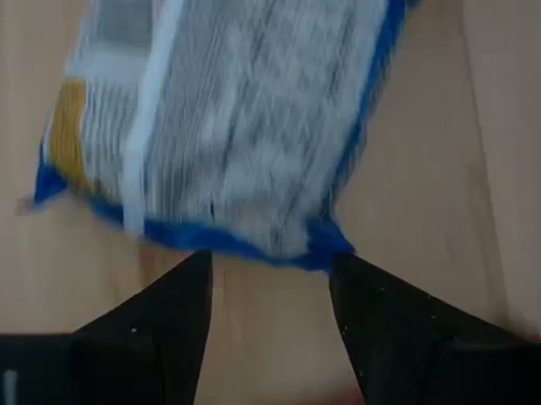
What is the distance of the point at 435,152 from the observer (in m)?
0.149

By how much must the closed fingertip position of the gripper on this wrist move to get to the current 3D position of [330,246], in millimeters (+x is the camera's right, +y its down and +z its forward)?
(17, -6, 10)

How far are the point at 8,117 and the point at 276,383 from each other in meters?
0.149

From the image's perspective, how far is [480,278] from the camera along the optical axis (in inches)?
5.75

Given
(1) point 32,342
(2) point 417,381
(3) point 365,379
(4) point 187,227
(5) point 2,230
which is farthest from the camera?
(5) point 2,230

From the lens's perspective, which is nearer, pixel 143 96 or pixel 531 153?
pixel 143 96

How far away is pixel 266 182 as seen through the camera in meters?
0.103

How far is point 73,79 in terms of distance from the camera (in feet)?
0.354

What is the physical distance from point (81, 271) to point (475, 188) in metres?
0.157

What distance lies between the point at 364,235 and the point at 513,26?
0.105 meters

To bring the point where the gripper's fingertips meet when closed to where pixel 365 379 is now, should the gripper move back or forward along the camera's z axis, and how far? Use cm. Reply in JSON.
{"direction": "back", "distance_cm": 2.5}

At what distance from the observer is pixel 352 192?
0.477 feet

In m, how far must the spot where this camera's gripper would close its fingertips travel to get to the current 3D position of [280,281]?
0.033

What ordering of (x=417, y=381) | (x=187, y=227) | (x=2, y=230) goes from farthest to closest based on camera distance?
(x=2, y=230), (x=187, y=227), (x=417, y=381)

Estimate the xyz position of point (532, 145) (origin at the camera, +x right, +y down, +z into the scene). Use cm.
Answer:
(10.3, -2.3, 15.1)

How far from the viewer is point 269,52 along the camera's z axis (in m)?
0.100

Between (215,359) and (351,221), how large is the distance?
2.93 inches

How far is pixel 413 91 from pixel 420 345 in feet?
0.377

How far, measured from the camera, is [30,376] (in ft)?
0.108

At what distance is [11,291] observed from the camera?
0.134 meters

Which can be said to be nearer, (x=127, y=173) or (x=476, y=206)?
(x=127, y=173)

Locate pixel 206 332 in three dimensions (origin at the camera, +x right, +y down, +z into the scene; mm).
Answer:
(-17, 34, 93)

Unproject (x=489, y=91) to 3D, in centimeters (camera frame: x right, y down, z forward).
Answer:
(8.7, -4.4, 15.2)

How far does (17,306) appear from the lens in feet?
0.438

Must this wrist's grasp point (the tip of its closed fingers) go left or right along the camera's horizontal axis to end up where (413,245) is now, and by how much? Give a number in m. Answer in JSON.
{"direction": "right", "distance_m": 0.053}

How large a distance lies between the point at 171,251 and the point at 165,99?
0.062m

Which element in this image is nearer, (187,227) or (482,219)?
(187,227)
